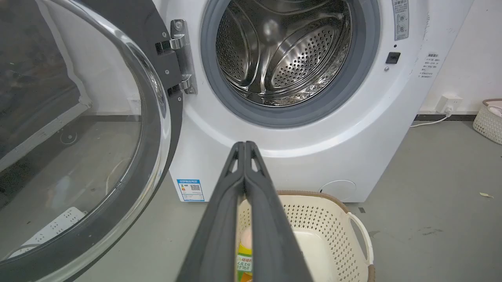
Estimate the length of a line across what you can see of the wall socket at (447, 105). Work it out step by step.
Actual size ~ 11.4 cm
Edges: (443, 113), (454, 94)
Size in the image = sqrt((454 - 443)**2 + (113 - 94)**2) = 22 px
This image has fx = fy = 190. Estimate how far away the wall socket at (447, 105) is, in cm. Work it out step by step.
Distance = focal length * actual size / size in the image = 190 * 11.4 / 22 = 98.5 cm
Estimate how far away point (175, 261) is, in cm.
51.9
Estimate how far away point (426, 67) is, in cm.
35.3
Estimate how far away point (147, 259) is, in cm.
52.7
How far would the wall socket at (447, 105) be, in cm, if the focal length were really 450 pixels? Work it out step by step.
Distance = focal length * actual size / size in the image = 450 * 11.4 / 22 = 233.2 cm
